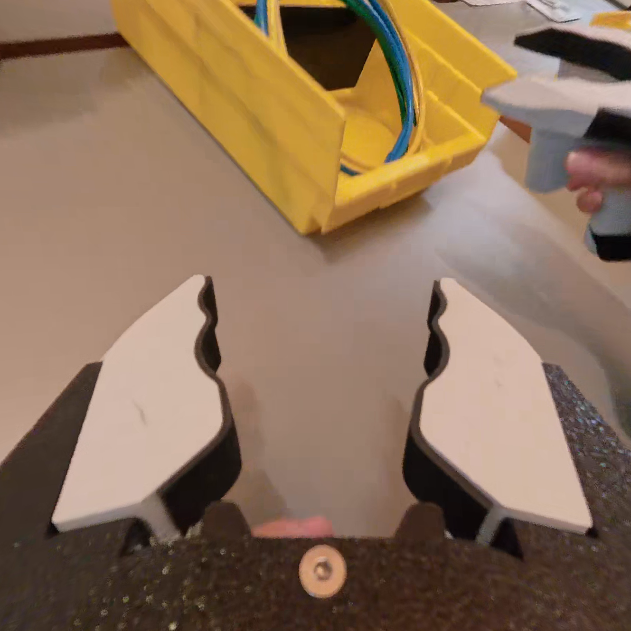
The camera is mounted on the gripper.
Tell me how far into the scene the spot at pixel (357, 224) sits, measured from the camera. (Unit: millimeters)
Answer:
Approx. 307 mm.
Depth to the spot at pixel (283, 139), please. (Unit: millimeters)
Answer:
Approx. 238 mm.
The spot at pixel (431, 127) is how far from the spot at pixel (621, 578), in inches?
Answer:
Approx. 15.1 in.
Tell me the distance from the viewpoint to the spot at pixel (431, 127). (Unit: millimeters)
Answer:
Approx. 361 mm.
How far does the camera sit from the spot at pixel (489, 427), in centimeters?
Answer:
Approx. 7.2 cm.
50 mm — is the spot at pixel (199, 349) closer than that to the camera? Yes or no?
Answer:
No.
